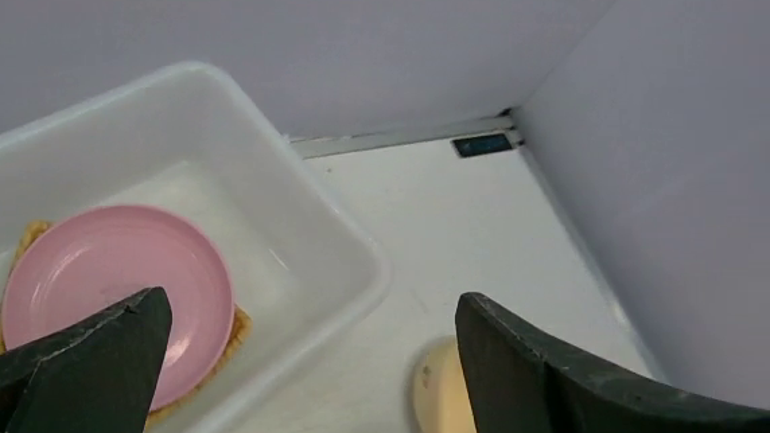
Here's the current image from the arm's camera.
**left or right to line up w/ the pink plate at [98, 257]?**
Left.

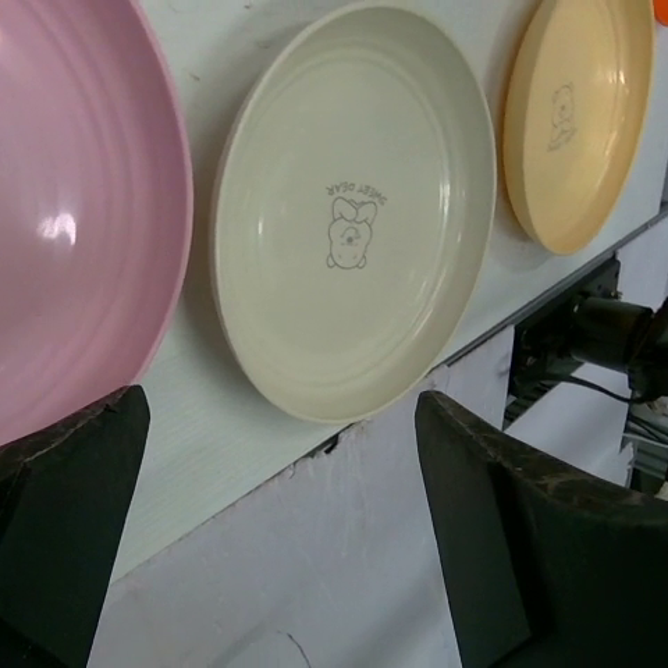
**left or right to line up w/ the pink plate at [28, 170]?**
Left.

